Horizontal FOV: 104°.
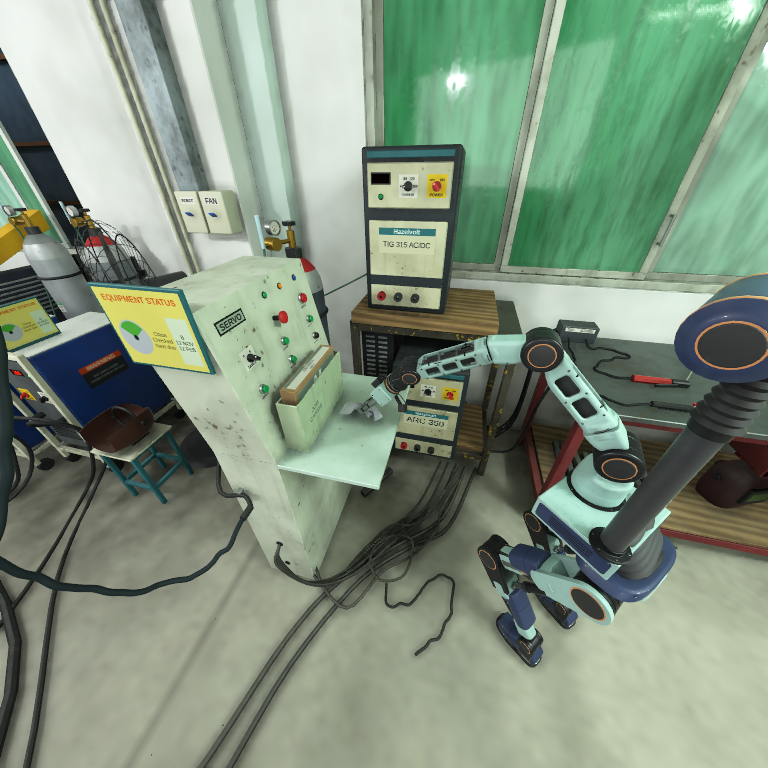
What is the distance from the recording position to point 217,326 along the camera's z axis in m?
0.757

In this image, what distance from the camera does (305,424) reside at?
0.954 m

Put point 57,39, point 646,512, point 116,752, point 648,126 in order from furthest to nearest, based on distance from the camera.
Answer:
point 57,39, point 648,126, point 116,752, point 646,512

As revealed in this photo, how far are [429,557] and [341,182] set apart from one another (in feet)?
6.716

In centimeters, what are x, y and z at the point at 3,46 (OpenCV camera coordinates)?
(-210.0, -186.3, 164.7)

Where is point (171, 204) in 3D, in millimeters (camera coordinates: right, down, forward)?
(-1173, -991, 1647)

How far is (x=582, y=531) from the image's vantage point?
77.1cm

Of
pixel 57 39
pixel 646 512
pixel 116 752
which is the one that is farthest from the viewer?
pixel 57 39

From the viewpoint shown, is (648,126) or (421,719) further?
(648,126)

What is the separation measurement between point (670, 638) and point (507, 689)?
75.7cm

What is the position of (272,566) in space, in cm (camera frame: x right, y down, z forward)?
(-55.9, 91.5, 149.7)

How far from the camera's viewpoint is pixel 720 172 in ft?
4.318

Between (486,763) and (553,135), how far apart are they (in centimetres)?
246.9

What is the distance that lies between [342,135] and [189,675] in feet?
8.194

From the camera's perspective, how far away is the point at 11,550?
158.7 cm

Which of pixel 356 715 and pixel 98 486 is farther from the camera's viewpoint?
pixel 98 486

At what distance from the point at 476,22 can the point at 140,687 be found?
9.836 ft

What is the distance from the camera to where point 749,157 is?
127.1cm

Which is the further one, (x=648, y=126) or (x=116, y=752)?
(x=648, y=126)

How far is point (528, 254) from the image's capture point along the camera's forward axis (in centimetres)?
164.6

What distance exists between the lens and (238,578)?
1468mm

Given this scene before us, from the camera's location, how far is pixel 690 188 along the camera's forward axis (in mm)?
1360

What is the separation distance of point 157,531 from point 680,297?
307.7 centimetres
